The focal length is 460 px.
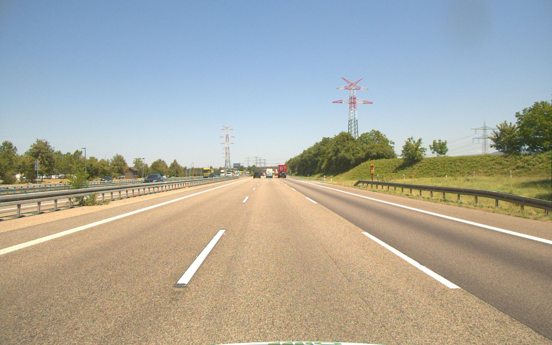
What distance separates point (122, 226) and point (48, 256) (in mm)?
4608

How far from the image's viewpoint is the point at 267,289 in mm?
6087

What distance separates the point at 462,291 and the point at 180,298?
3645mm

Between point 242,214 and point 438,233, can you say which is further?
point 242,214

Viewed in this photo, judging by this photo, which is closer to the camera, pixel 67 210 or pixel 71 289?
pixel 71 289

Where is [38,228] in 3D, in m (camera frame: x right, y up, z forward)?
(-6.44, -1.49, 12.33)

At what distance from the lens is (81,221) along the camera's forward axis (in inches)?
555

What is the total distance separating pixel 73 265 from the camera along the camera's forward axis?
747 centimetres

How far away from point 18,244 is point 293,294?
6.71m

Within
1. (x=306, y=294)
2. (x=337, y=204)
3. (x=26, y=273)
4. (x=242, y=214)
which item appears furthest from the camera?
(x=337, y=204)

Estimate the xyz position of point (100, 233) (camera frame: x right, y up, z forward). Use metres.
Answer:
(-4.42, -1.49, 11.39)

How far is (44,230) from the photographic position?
11898mm

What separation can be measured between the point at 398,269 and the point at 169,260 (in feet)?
12.8

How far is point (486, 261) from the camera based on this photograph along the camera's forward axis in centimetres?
819

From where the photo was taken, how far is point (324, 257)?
27.8 feet

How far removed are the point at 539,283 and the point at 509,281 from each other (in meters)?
0.42

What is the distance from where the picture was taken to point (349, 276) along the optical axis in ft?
22.8

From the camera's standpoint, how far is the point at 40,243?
9770 millimetres

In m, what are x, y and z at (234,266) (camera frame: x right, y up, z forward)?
(-0.75, -1.50, 7.60)

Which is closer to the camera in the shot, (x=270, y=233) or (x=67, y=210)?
(x=270, y=233)

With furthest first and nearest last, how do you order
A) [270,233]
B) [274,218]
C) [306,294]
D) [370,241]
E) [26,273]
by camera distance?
[274,218]
[270,233]
[370,241]
[26,273]
[306,294]

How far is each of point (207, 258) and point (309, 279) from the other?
7.79ft

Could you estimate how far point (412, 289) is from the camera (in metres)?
6.21
